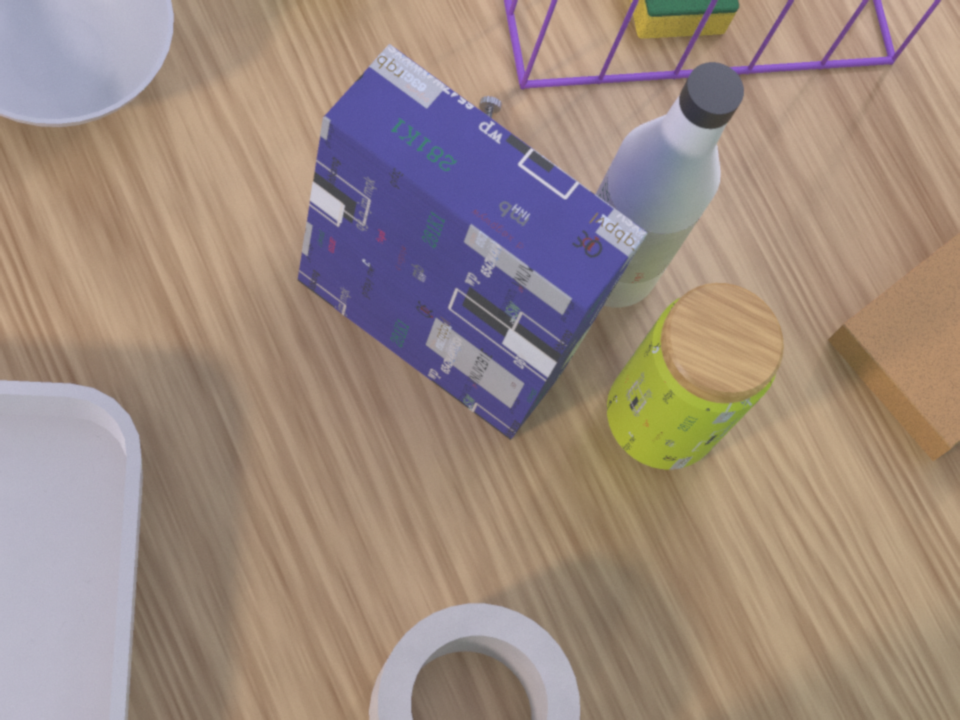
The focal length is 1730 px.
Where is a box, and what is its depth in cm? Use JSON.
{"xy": [457, 241], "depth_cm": 88.0}
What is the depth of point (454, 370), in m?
1.02
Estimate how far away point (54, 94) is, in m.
1.08
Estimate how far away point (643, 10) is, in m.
1.14
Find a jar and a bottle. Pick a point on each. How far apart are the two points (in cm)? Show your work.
Jar: pixel (695, 375), depth ≈ 93.3 cm
Bottle: pixel (670, 174), depth ≈ 94.0 cm
Offset across the image ≈ 11.0 cm
Depth offset = 94.0 − 93.3 = 0.7 cm
Distance = √(offset across the image² + depth offset²) = √(11.0² + 0.7²) = 11.0 cm
